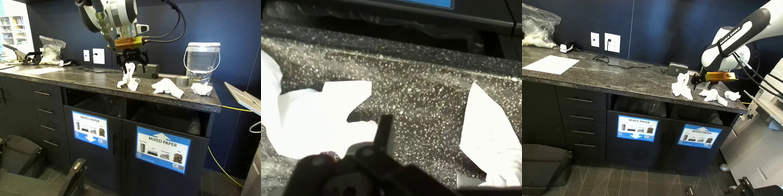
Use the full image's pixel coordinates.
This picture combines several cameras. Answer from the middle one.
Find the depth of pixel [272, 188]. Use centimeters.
43.7 cm, roughly.
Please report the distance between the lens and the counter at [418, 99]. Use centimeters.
Its depth is about 28.5 cm.
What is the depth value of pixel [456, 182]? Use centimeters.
Somewhere near 34.9 cm.
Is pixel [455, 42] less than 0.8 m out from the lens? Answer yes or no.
yes
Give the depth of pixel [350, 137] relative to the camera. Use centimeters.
29.7 cm or so.
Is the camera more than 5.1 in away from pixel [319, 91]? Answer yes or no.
yes
